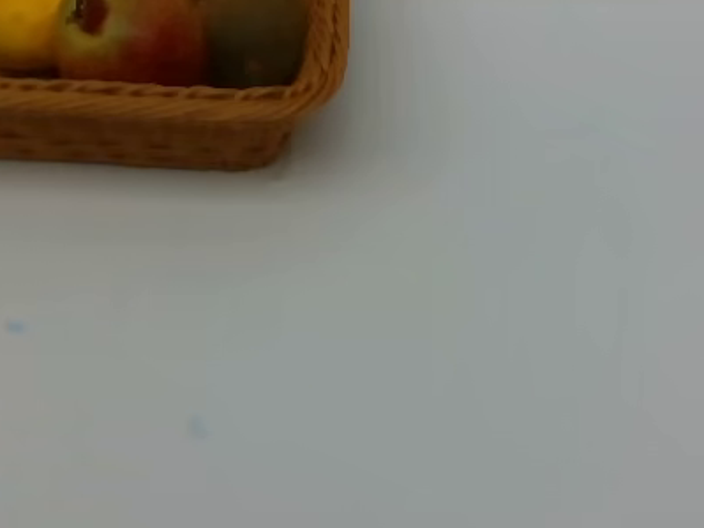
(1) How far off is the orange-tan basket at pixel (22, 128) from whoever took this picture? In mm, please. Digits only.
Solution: 522
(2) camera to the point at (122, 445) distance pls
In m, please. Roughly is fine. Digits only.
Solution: 0.44
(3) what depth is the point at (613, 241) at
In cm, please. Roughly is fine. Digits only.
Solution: 53
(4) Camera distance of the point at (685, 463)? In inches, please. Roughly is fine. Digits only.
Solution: 18
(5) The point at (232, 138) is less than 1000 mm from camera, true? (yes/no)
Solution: Yes.
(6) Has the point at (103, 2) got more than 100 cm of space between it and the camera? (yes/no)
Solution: No.
